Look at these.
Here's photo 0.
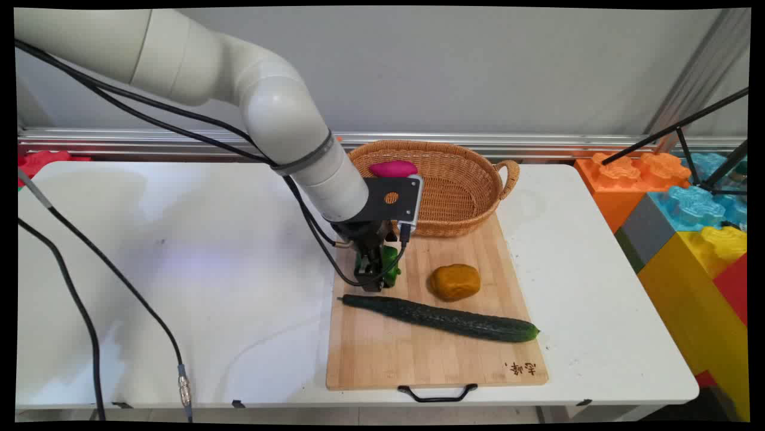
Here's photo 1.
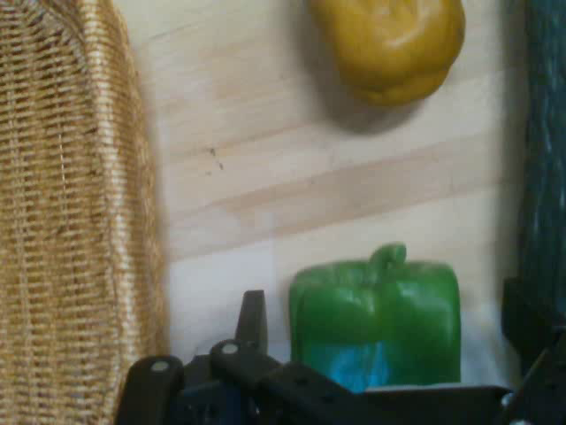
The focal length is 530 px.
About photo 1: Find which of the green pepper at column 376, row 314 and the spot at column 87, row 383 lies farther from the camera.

spot at column 87, row 383

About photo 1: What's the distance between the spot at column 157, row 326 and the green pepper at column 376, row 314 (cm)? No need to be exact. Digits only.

11

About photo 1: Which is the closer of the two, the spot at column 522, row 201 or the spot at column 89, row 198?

spot at column 522, row 201

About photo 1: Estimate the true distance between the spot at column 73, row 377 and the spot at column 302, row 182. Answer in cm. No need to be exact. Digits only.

15

